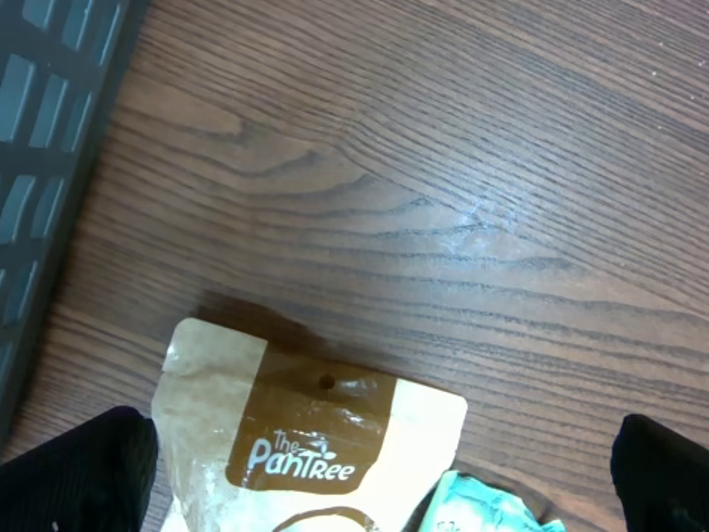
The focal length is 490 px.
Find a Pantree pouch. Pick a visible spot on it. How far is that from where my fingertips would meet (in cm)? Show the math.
Where the fingertips would meet: at (374, 435), depth ≈ 9.5 cm
Pantree pouch: at (309, 441), depth ≈ 22.8 cm
Forward = object depth − fingertip depth = 22.8 − 9.5 = 13.3 cm
Right of the fingertips ≈ -3.2 cm
Down from the fingertips ≈ 5.0 cm
Distance = √(forward² + right² + down²) = √(13.3² + (-3.2)² + 5.0²) = 14.6 cm
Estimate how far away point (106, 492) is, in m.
0.084
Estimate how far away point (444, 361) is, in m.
0.262
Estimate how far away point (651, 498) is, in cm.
8.3
